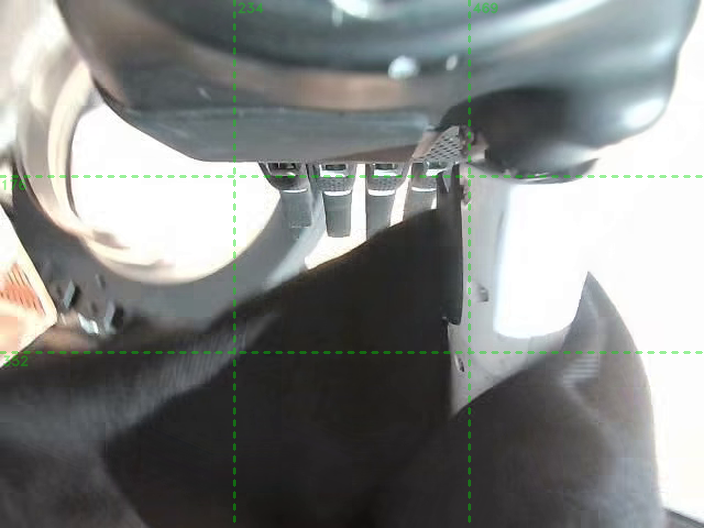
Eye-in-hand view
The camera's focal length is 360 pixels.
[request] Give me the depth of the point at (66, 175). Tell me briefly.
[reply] Its depth is about 17.5 inches.
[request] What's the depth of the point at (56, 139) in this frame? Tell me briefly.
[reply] Its depth is about 16.5 inches.
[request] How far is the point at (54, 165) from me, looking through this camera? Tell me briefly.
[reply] Estimated at 16.5 inches.
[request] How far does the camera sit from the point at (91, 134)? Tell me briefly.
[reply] Its depth is about 17.8 inches.
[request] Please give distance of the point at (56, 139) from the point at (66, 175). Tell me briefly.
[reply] Just about 1.8 inches.
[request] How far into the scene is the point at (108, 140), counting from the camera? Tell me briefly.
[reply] 17.9 inches from the camera.
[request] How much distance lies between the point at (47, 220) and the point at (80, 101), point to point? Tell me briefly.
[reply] Looks like 6.0 inches.
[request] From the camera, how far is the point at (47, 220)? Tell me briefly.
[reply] Estimated at 15.2 inches.
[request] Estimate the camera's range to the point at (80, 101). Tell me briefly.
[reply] Around 16.6 inches.
